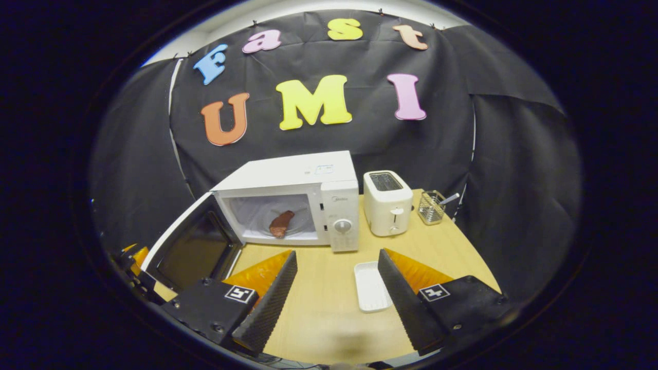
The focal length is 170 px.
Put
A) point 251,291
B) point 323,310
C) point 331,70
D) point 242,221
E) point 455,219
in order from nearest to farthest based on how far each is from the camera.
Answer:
1. point 251,291
2. point 323,310
3. point 242,221
4. point 331,70
5. point 455,219

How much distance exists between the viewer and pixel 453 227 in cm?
45.8

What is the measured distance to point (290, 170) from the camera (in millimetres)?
479

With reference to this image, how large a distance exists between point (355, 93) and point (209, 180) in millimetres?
1049

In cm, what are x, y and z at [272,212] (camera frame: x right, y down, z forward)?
(-22.9, 10.6, 61.4)

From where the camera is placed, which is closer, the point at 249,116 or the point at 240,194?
the point at 240,194

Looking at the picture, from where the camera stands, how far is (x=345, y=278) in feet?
1.238

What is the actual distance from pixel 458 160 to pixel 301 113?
948 mm

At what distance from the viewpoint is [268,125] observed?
72.9cm

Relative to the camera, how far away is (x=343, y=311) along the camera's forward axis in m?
0.278

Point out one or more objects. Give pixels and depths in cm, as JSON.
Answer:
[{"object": "table", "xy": [329, 309], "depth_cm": 28.9}]

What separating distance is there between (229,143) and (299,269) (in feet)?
2.673

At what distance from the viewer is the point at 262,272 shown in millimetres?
97

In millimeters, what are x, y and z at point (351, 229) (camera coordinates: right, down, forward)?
(55, 119, 410)

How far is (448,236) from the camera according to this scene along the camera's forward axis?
43.0 cm

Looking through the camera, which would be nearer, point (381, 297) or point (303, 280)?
point (381, 297)

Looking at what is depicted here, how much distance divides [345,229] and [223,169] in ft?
2.766

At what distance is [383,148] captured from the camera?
0.795 meters
